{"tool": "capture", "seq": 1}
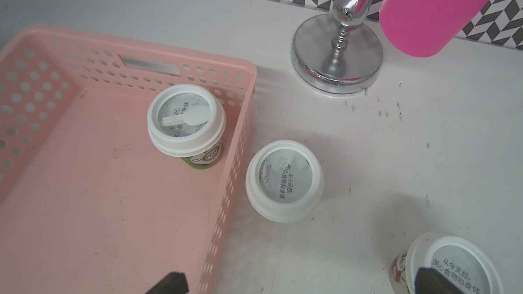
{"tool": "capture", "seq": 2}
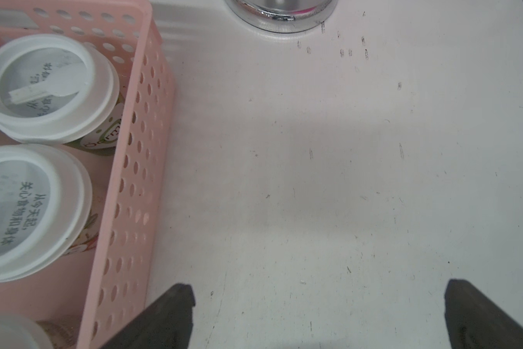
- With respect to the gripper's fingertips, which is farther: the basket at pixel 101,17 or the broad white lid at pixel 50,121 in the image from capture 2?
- The basket
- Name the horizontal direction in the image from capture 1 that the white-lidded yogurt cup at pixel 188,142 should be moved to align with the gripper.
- Right
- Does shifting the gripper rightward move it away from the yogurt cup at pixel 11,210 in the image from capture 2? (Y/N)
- Y
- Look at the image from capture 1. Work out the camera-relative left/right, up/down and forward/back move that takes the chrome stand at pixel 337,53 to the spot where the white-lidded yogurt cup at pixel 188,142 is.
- 6.8 in left, 5.2 in down and 6.0 in back
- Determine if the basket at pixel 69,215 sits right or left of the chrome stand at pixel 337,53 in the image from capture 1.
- Left
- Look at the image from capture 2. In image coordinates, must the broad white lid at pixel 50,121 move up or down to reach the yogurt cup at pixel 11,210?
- Down
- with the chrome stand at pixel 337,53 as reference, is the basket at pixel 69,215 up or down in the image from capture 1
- Down
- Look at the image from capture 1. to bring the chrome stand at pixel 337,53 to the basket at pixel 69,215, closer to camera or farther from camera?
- Closer
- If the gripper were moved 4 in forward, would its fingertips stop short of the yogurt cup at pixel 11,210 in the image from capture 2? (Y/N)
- N
